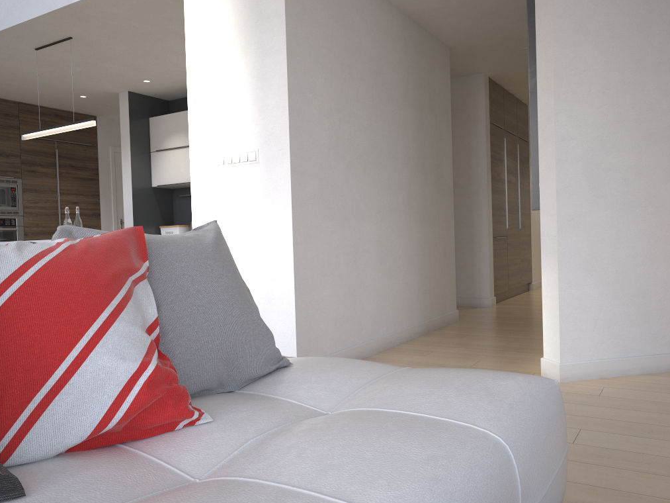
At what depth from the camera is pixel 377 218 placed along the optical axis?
13.3ft

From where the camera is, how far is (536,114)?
3.25 metres

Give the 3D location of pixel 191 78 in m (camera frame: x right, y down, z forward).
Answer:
(-0.87, -1.05, 3.55)

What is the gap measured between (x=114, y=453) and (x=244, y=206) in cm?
243

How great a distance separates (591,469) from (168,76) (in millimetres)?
5405

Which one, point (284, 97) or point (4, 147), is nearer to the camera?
point (284, 97)

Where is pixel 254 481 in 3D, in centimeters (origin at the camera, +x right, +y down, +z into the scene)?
(-12, 35, 89)

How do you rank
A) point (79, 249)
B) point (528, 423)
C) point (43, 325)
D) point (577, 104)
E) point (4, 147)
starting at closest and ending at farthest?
1. point (43, 325)
2. point (79, 249)
3. point (528, 423)
4. point (577, 104)
5. point (4, 147)

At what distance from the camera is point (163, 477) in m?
0.95

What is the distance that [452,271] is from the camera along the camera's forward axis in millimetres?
5310

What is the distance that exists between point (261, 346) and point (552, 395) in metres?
0.74

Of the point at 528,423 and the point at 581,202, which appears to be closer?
the point at 528,423

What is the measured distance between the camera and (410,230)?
4538mm

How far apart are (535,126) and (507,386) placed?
224cm

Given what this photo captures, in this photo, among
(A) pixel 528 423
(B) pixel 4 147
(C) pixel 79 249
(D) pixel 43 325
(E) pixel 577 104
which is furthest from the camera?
(B) pixel 4 147

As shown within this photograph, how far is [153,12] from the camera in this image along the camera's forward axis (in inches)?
171

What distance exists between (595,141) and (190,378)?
2630 mm

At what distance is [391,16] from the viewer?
431 cm

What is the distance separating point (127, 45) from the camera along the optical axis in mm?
5037

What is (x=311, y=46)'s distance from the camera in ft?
11.1

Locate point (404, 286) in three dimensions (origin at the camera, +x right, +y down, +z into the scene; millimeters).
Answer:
(524, 262, 4430)

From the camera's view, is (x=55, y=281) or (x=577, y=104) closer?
(x=55, y=281)

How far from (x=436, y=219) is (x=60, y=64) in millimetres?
3766
